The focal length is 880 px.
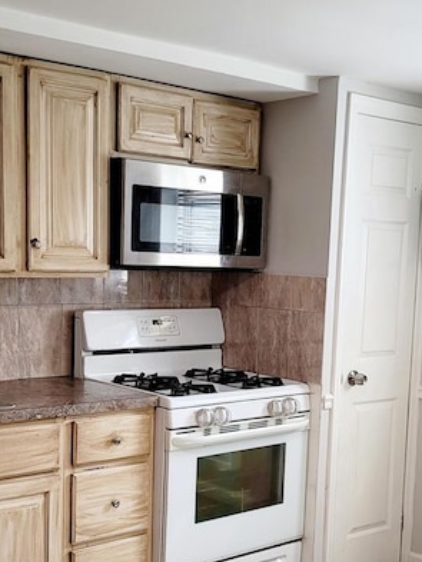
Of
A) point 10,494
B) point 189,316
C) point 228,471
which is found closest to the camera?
point 10,494

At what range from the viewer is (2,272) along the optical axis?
10.8ft

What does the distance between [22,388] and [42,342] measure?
33 centimetres

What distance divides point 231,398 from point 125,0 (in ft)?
5.08

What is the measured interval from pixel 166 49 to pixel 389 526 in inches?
95.6

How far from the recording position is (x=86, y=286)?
390cm

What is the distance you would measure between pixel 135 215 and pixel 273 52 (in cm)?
83

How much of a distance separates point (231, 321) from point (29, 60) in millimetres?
1569

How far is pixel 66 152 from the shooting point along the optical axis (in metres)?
3.45

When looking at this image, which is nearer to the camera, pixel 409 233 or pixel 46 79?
pixel 46 79

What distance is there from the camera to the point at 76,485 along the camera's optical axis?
3.17 meters

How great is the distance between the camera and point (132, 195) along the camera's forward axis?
359 cm

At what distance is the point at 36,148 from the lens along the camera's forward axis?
3.37m

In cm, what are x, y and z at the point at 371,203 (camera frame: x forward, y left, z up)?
(396, -72, 34)

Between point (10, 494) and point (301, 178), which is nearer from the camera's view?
point (10, 494)

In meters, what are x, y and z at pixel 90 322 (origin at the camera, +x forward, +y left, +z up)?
(3.82, 0.52, -0.18)

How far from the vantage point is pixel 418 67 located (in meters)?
3.56

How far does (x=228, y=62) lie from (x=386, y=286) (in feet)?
4.13

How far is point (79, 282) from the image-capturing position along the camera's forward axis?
3876mm

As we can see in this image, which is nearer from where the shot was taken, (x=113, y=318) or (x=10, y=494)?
(x=10, y=494)

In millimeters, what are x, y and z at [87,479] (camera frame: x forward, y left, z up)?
(3201, 457, -737)

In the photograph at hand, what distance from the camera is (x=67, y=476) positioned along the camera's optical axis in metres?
3.15

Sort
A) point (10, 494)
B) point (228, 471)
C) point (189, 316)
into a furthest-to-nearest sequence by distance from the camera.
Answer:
point (189, 316), point (228, 471), point (10, 494)
